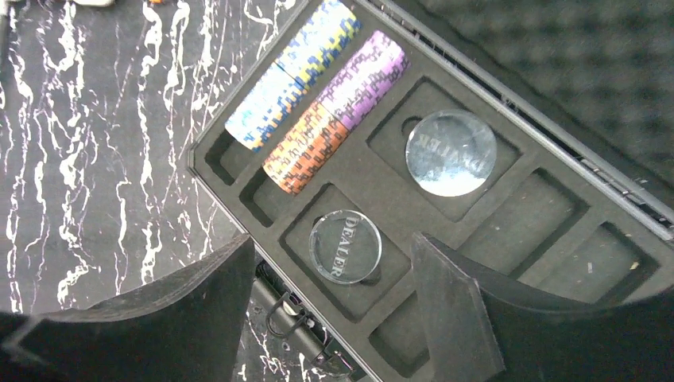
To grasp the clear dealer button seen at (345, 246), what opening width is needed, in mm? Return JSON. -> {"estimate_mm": 58}
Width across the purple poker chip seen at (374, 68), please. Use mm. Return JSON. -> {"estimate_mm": 35}
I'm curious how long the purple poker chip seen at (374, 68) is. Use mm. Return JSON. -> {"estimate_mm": 67}
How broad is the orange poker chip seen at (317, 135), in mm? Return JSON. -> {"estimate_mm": 36}
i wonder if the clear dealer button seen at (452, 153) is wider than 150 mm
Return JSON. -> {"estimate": false}
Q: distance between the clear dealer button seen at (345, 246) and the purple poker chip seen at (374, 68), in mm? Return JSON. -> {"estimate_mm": 136}
